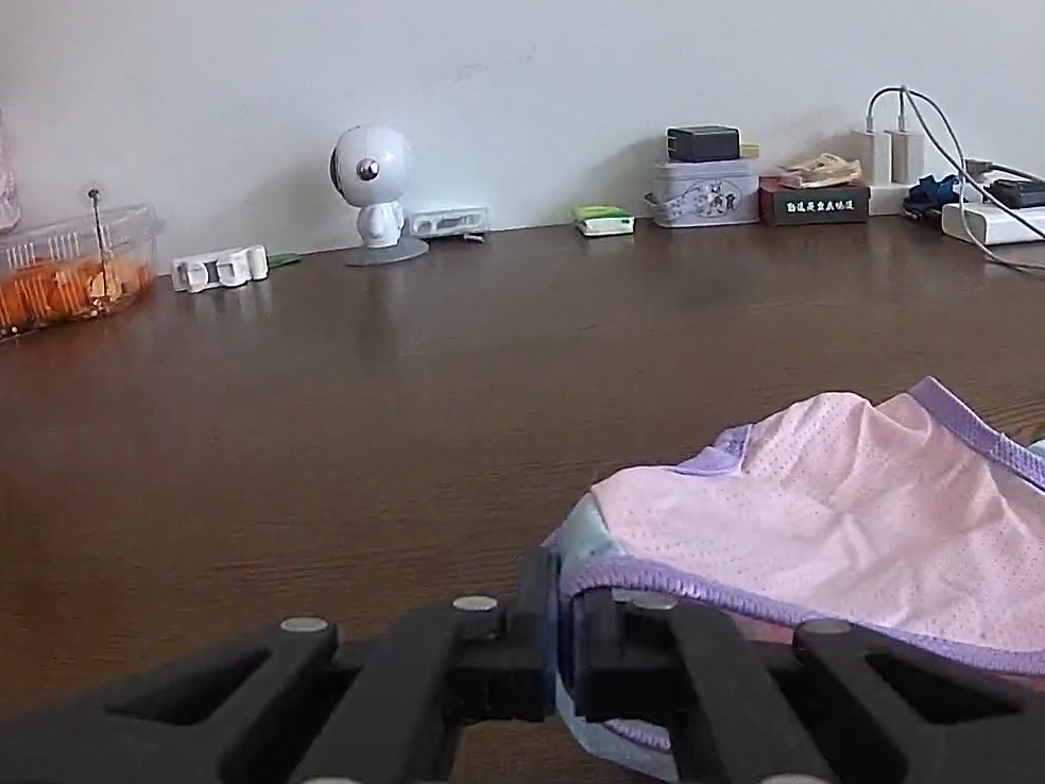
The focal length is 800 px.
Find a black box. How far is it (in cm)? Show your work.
Pixel: (712, 140)
Edge pixels: (667, 143), (740, 143)
Apparent size = 740 - 667 = 73 px
True size: about 7.3 cm
Depth = focal length * true size / apparent size = 800 * 7.3 / 73 = 80.0 cm
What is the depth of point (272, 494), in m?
0.33
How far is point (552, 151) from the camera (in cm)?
80.6
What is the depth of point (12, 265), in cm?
67.1
